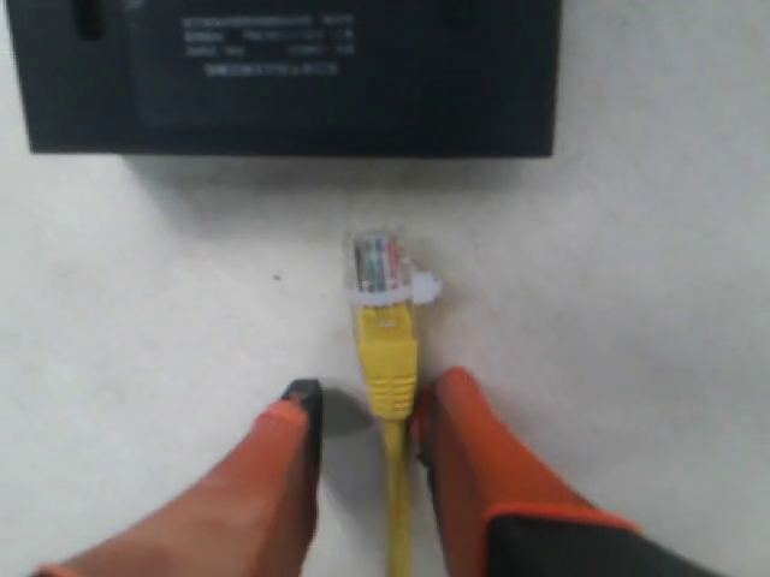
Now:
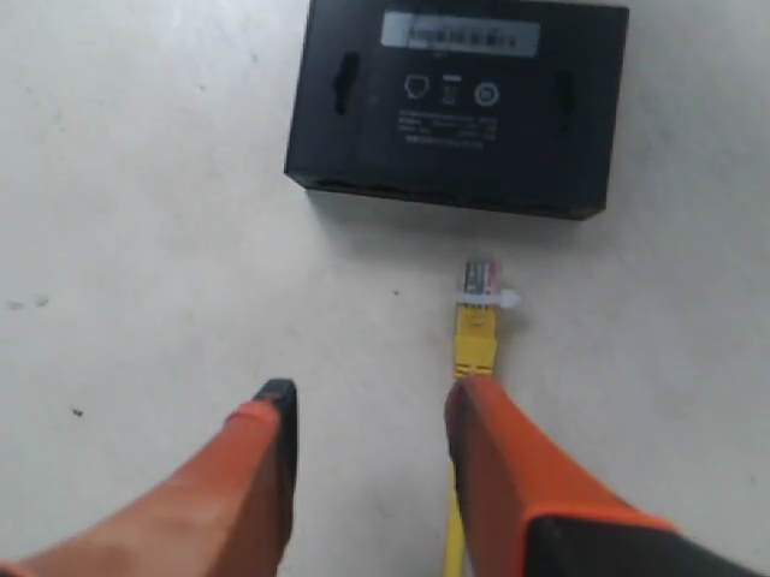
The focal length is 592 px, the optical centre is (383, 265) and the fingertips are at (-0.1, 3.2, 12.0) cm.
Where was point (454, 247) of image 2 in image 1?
[343, 203]
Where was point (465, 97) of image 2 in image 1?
out of view
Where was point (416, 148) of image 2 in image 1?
[227, 86]
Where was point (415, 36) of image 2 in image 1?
out of view
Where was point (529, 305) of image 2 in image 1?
[461, 274]
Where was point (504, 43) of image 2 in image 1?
out of view
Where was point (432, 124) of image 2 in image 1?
[244, 38]
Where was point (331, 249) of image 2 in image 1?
[173, 226]
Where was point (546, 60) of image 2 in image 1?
out of view
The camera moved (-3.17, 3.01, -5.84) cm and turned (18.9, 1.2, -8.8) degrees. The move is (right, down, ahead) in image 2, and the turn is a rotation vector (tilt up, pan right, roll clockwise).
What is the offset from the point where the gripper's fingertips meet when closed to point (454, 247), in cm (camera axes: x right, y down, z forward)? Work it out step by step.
Match in image 1: (343, 203)
Lens distortion: small
With the camera's turn undone = (343, 203) rotated by (-18.9, -1.2, 8.8) degrees = (324, 393)
Shift in y = 393 - 247 = 146 px
Pixels from centre = 393 - 265 = 128 px
Depth = (focal length * move down - pixels from centre * move ahead) / shift = (592 * 3.01 - 128 * (-5.84)) / 146 = (1781.92 - (-747.52)) / 146 = 2529.44 / 146 = 17.3 cm
Right of the camera = (x - centre x) * depth / focal length = (454 - 383) * 17.3 / 592 = 2.1 cm
Down from the camera = (y - centre y) * depth / focal length = (247 - 265) * 17.3 / 592 = -0.5 cm
Offset = (right, down, depth) - fingertips = (2.1, -0.5, 17.3) - (-0.1, 3.2, 12.0) = (2.2, -3.7, 5.3) cm
Would the fingertips close on that exact spot? no
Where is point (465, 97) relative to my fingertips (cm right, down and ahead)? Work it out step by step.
Match in image 1: out of view, so can't triangulate
Estimated depth ≈ 15.2 cm
Right of the camera = (x - centre x) * depth / focal length = (465 - 383) * 15.2 / 592 = 2.1 cm
Down from the camera = (y - centre y) * depth / focal length = (97 - 265) * 15.2 / 592 = -4.3 cm
Offset = (right, down, depth) - fingertips = (2.1, -4.3, 15.2) - (-0.1, 3.2, 12.0) = (2.2, -7.5, 3.2) cm
Would the fingertips close on that exact spot? no
